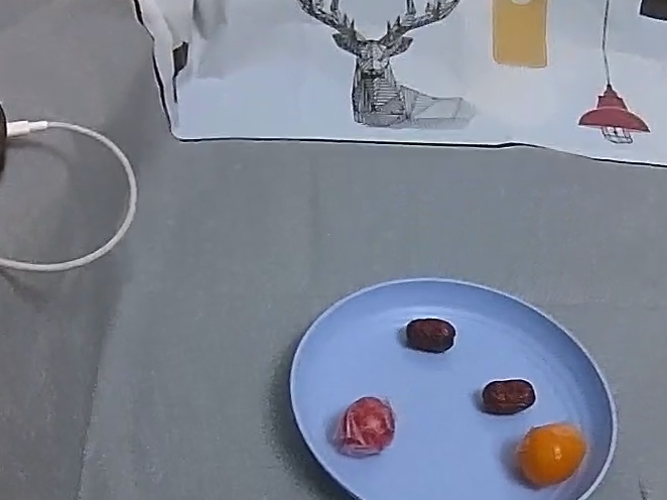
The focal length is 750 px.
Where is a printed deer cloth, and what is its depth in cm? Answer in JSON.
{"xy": [575, 56], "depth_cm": 73.6}
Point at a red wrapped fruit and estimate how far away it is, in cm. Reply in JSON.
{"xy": [369, 426], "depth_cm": 41.7}
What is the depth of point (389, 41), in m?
0.722
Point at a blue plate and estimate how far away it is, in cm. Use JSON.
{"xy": [364, 480], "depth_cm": 41.7}
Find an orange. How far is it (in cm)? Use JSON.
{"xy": [552, 455], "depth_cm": 41.3}
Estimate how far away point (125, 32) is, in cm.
52.4
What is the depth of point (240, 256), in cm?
55.1
